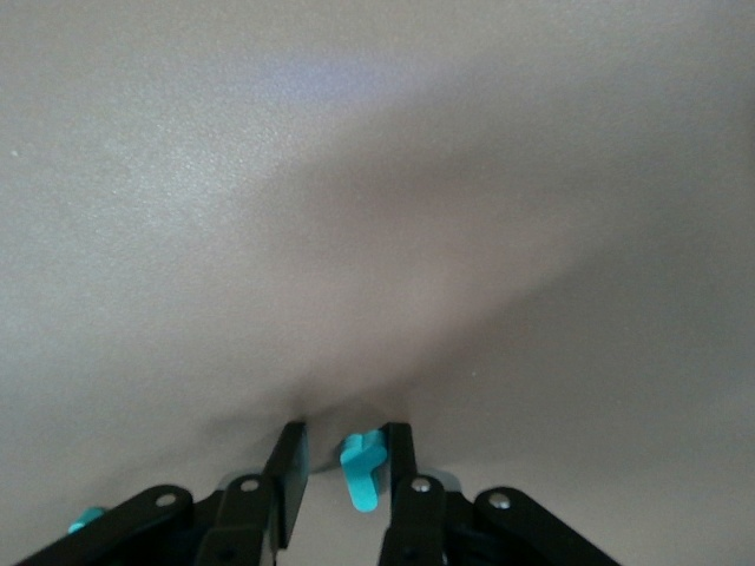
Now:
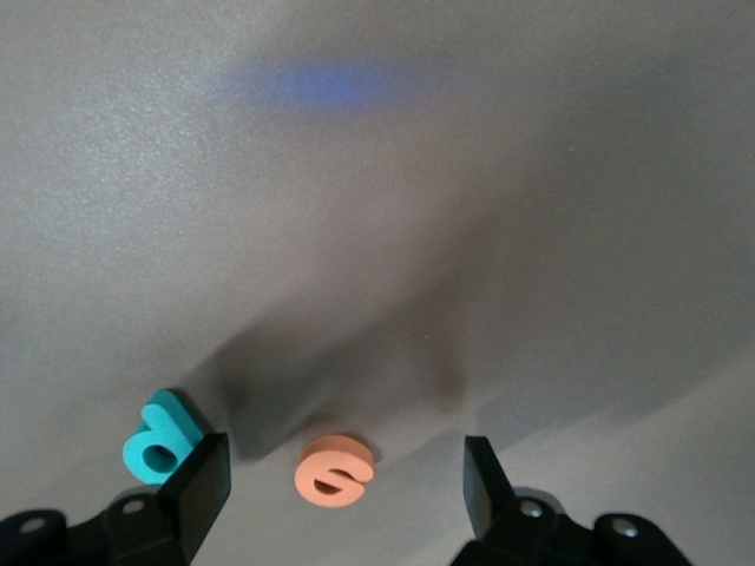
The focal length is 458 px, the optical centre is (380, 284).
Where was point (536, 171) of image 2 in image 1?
[445, 386]
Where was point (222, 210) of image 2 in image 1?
[181, 370]
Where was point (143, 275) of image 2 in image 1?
[102, 409]
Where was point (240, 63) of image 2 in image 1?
[218, 266]
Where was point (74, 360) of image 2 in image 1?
[22, 469]
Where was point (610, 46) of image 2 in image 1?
[513, 304]
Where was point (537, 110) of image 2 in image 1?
[451, 340]
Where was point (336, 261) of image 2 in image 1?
[269, 427]
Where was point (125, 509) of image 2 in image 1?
on the gripper
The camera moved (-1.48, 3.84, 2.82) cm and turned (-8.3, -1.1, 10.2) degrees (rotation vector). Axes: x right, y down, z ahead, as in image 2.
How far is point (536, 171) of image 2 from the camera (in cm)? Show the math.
In image 1: (445, 386)
Lens distortion: small
Corrected for the turn = (445, 386) rotated by (8.3, 1.1, -10.2) degrees = (464, 305)
Disparity in y = 305 - 171 = 134 px
Pixels from centre = 305 - 284 = 21 px
Depth = (focal length * move down - pixels from centre * move ahead) / disparity = (458 * 3.84 - 21 * 2.82) / 134 = (1758.72 - 59.22) / 134 = 1699.5 / 134 = 12.7 cm
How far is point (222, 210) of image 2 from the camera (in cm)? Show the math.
In image 1: (181, 370)
Lens distortion: small
Corrected for the turn = (181, 370) rotated by (8.3, 1.1, -10.2) degrees = (207, 335)
Disparity in y = 335 - 210 = 125 px
Pixels from centre = 335 - 284 = 51 px
Depth = (focal length * move down - pixels from centre * move ahead) / disparity = (458 * 3.84 - 51 * 2.82) / 125 = (1758.72 - 143.82) / 125 = 1614.9 / 125 = 12.9 cm
